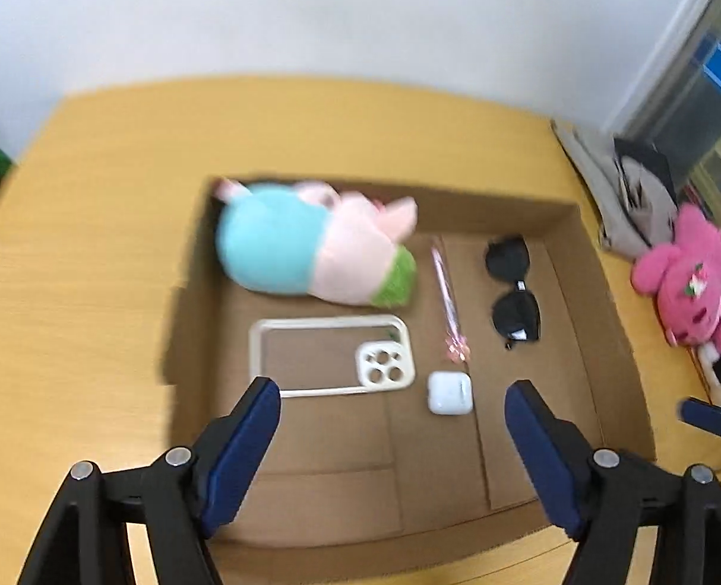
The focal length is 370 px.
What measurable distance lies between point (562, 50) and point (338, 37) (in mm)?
490

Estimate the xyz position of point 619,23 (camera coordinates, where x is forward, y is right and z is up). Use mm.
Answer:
(492, 566, 605)

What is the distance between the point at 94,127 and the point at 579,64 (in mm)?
1048

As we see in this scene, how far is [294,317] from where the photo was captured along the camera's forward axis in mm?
396

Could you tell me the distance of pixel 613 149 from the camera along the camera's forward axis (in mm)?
669

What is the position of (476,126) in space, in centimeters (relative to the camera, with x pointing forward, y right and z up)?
(64.5, 22.6, 32.9)

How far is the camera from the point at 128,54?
51.7 cm

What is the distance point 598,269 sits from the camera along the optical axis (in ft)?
1.303

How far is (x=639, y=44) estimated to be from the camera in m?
0.530

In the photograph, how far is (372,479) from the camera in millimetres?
327

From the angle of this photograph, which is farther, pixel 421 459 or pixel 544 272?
pixel 544 272

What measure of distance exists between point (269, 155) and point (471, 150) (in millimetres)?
352

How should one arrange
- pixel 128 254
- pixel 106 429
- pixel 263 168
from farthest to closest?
1. pixel 263 168
2. pixel 128 254
3. pixel 106 429

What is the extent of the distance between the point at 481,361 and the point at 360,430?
0.160m

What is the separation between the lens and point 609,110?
2.411ft

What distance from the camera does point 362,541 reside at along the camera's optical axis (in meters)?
0.295

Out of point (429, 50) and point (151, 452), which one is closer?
point (151, 452)

